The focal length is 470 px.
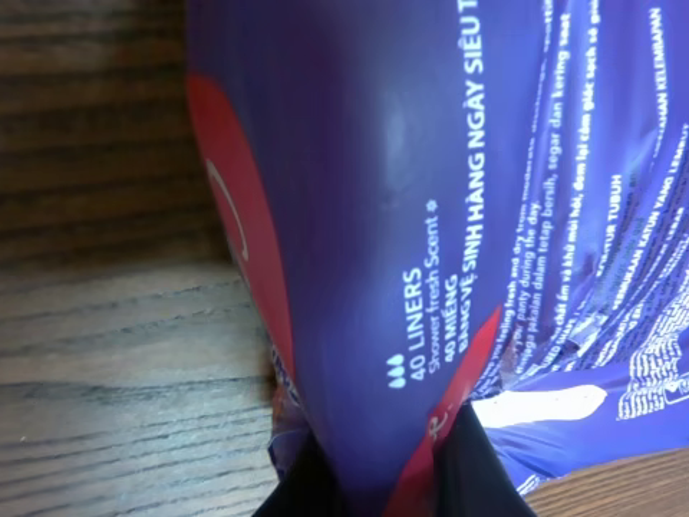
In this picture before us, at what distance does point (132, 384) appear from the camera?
4.65 inches

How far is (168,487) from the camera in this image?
0.130m

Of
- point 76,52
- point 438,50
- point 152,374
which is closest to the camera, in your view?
point 438,50

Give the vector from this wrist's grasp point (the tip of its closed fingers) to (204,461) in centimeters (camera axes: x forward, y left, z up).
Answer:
(3.6, 4.6, -2.2)

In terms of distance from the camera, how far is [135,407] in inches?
4.74

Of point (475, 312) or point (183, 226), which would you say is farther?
point (183, 226)

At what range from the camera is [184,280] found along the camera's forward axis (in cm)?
11.5

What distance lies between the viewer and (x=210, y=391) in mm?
126

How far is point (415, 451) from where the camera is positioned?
0.069 metres

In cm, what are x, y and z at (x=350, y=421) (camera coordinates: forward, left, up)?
(6.4, -0.1, -2.3)

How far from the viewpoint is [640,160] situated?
7.0 centimetres

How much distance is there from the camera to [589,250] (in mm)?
72

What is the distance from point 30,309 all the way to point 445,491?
9.5 cm

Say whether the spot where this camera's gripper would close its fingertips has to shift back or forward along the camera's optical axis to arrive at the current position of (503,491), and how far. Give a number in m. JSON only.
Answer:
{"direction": "back", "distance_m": 0.037}

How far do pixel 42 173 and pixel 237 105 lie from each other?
6.0 centimetres

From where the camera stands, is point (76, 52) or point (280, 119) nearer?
point (280, 119)

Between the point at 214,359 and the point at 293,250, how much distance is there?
0.073 m

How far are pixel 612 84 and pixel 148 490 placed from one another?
141mm

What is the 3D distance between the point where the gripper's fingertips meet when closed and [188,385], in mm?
56

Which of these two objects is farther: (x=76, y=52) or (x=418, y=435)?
(x=76, y=52)

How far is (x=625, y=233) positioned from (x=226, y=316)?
0.092 meters

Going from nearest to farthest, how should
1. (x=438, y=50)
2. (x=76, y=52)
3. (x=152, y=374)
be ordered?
(x=438, y=50) → (x=76, y=52) → (x=152, y=374)

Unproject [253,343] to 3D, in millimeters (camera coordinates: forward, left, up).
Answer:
(126, 24, -23)

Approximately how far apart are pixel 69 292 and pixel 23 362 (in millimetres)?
19

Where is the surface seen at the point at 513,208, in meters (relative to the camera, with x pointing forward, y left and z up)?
(0.064, -0.024, 0.007)

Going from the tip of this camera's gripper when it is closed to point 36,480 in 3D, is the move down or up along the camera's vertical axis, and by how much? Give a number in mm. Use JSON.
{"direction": "down", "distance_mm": 19}

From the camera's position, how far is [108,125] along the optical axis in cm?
10.1
